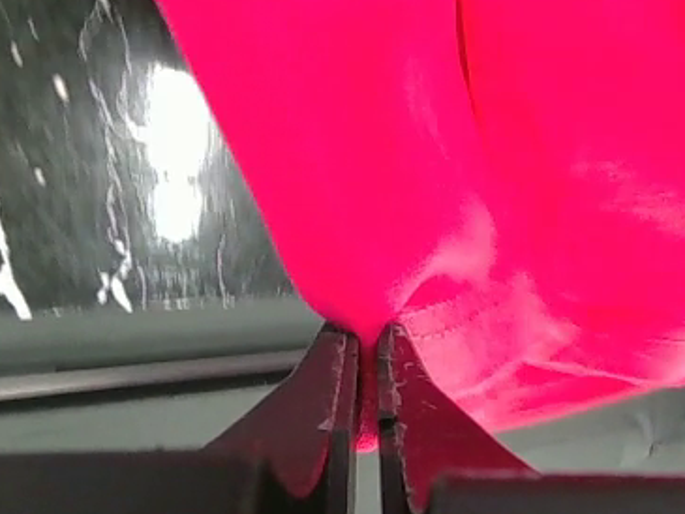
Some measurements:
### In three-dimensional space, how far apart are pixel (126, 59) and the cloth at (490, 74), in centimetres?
around 11 cm

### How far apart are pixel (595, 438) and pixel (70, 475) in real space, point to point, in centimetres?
around 42 cm

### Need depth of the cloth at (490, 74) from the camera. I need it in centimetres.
around 23 cm

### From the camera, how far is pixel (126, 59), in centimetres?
around 23 cm

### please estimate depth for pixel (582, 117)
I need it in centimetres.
around 23 cm

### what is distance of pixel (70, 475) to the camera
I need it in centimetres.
around 3 cm

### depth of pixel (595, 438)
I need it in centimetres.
around 41 cm

